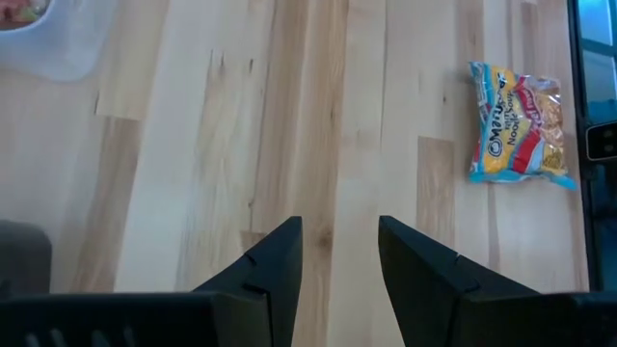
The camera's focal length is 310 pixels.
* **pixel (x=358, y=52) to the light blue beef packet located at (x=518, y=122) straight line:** 7 in
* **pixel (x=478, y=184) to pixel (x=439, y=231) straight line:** 3 in
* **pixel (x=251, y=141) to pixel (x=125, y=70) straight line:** 5 in
